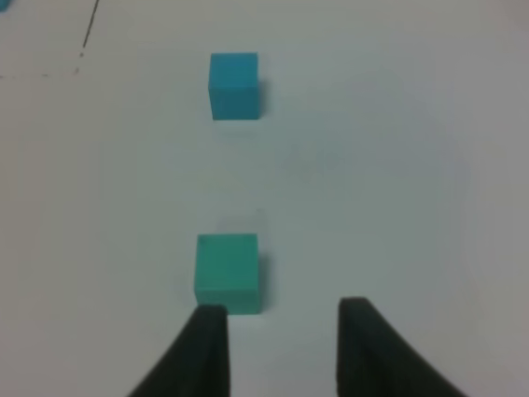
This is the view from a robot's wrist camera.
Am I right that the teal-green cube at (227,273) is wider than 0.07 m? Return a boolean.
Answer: false
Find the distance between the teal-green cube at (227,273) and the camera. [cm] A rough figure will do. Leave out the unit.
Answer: 35
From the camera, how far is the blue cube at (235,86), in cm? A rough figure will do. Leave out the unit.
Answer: 45
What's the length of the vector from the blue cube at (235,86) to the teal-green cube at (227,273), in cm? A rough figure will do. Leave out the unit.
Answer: 17
